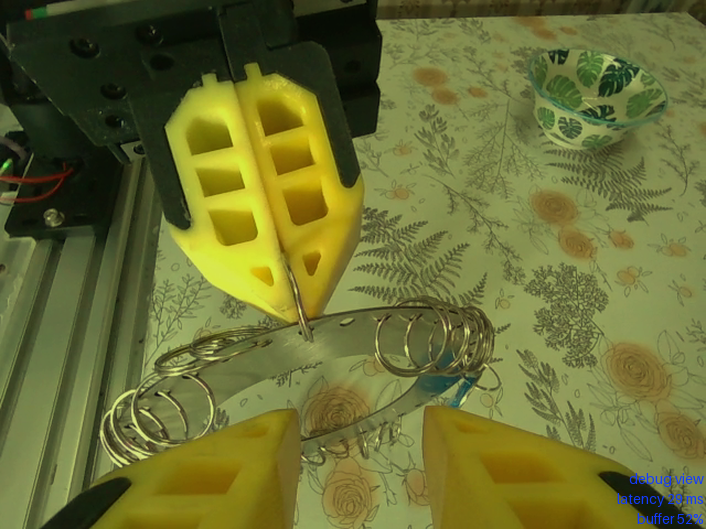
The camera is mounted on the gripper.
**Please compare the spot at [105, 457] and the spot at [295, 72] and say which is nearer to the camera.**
spot at [295, 72]

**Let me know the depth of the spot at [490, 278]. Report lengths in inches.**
12.4

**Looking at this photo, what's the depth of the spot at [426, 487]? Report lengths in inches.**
9.0

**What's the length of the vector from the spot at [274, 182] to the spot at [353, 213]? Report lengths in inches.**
0.9

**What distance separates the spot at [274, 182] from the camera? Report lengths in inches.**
4.2

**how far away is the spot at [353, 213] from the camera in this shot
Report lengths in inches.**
4.4

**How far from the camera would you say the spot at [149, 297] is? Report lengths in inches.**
11.6

